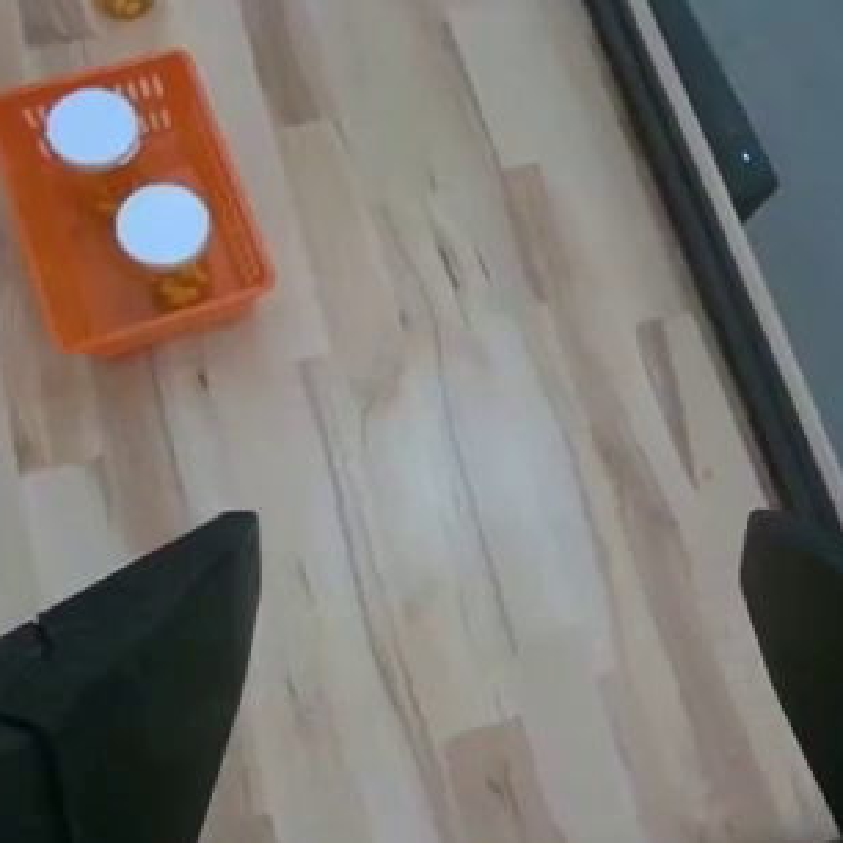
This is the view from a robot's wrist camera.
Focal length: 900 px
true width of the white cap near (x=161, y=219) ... 4.5 centimetres
